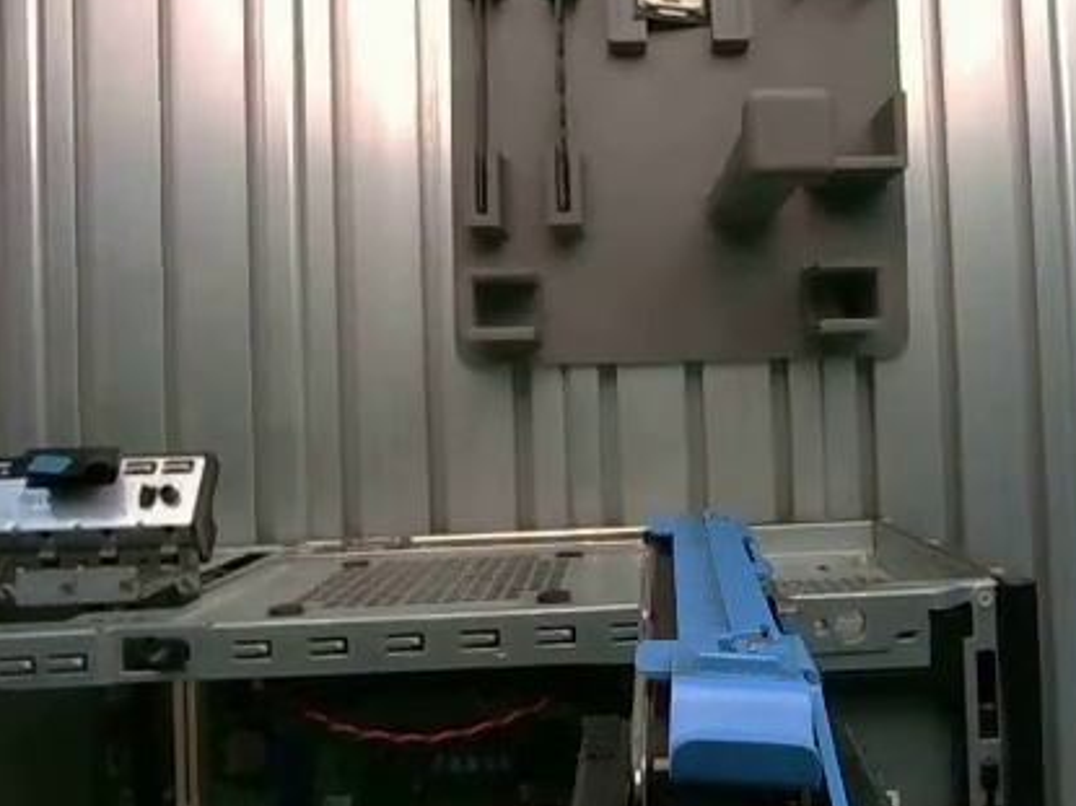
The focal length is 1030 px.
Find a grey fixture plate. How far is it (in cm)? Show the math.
Position in the image: (685, 117)
Edge pixels: (451, 129), (904, 120)
Size in the image = √((904 - 451)² + (129 - 120)²) = 453 px
Actual size ≈ 20.2 cm
Distance from the camera = focal length × actual size / size in the image = 1030 × 20.2 / 453 = 45.9 cm
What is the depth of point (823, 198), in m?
0.472
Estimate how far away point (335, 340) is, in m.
0.473
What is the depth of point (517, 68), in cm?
46.8
